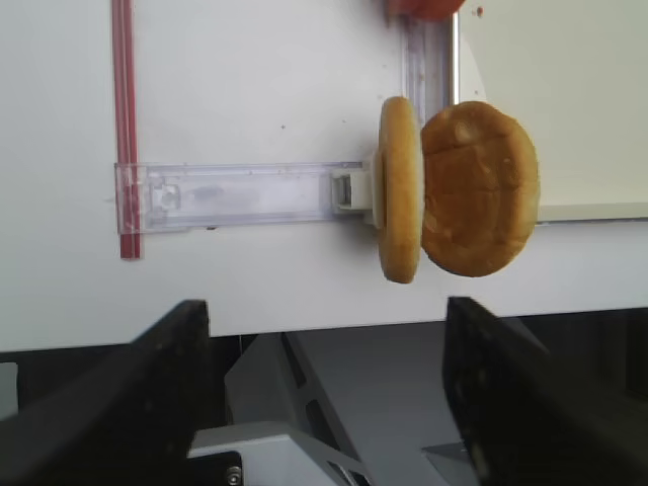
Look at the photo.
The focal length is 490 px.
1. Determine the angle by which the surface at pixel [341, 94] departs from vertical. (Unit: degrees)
About 90°.
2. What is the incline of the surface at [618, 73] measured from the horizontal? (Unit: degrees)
About 1°.
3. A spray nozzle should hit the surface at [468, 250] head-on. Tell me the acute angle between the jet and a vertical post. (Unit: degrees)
About 72°.
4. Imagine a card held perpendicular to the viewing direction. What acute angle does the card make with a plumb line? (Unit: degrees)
About 78°.
